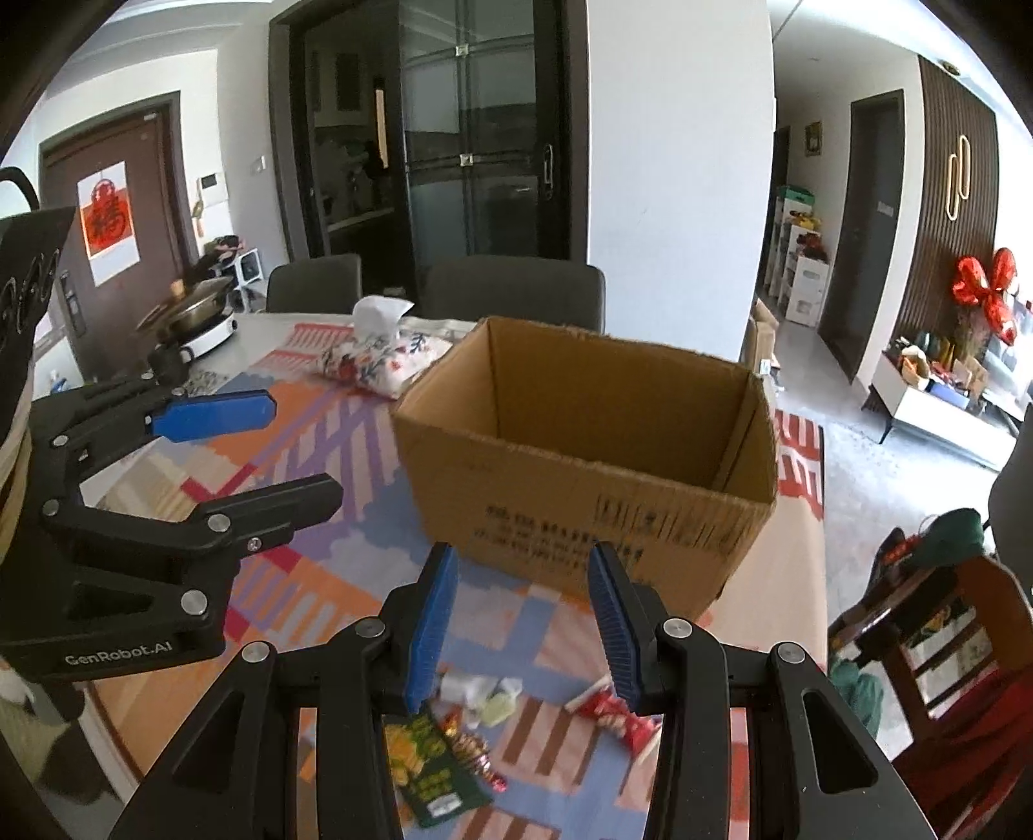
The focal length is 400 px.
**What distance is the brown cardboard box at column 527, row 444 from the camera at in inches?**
about 16.2 inches

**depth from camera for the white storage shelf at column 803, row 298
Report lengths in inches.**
about 101.8 inches

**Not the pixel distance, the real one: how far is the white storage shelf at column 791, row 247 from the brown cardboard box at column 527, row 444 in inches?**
about 145.6 inches

